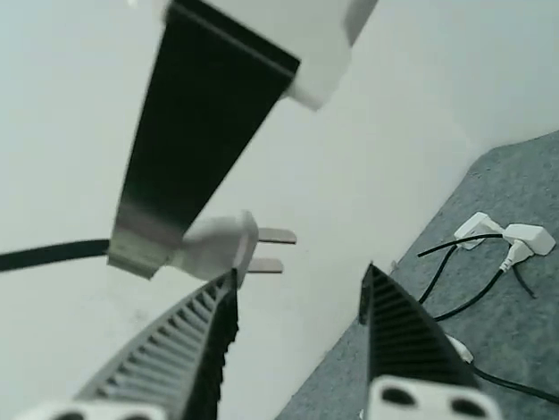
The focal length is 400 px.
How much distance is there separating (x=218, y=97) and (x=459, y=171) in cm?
81.0

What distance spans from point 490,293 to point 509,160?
0.312 m

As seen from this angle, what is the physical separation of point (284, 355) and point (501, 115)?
0.589m

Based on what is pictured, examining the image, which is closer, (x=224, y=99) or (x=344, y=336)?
(x=224, y=99)

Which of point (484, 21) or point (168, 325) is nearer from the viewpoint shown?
point (168, 325)

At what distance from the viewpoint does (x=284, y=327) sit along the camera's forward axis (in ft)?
1.927

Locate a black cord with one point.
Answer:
[39, 256]

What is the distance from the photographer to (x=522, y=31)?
64.4 centimetres

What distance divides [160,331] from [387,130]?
70.6 cm

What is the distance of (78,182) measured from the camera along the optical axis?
1.665 feet

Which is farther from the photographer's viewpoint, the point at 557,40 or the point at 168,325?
the point at 557,40

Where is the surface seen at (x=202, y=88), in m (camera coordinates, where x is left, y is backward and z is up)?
(0.014, -0.073, 0.022)

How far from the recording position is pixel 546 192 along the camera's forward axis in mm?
527

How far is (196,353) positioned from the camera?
0.089m

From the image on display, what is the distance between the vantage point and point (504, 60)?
2.249ft

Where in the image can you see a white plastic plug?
[225,247]

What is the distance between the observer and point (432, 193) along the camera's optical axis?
75.6cm

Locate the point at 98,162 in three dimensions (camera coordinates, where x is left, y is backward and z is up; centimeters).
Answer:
(23.4, -52.1, 6.2)

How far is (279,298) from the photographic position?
0.594 meters
